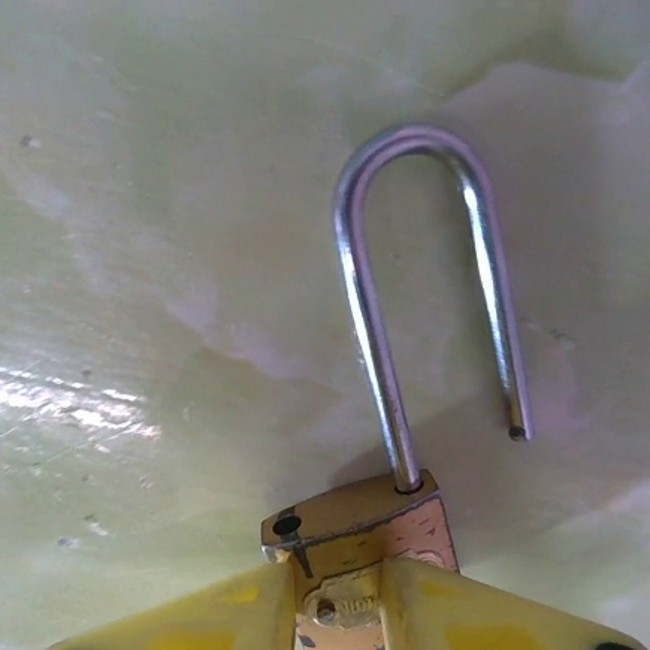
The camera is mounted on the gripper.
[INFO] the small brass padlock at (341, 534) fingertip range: 0.9 centimetres
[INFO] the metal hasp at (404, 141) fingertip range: 6.9 centimetres
